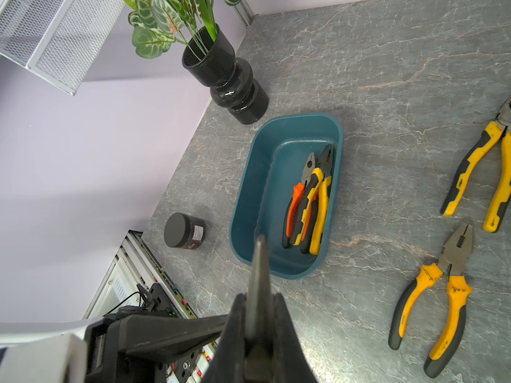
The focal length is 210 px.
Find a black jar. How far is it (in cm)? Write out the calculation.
Location: (184, 228)
Endpoints: (164, 228), (204, 233)
Span in pixels = sqrt((204 - 164)^2 + (233 - 228)^2) = 40 px
Physical span: about 8.5 cm
Depth = focal length * physical span / span in pixels = 210 * 8.5 / 40 = 44.6 cm
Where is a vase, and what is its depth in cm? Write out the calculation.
Location: (222, 72)
Endpoints: (210, 90), (246, 60)
Span in pixels = sqrt((246 - 210)^2 + (90 - 60)^2) = 47 px
Physical span: about 9.3 cm
Depth = focal length * physical span / span in pixels = 210 * 9.3 / 47 = 41.6 cm
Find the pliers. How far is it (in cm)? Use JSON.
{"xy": [459, 245], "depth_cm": 25.0}
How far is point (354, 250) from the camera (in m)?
0.319
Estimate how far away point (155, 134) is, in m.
0.616
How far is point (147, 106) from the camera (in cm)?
58.1
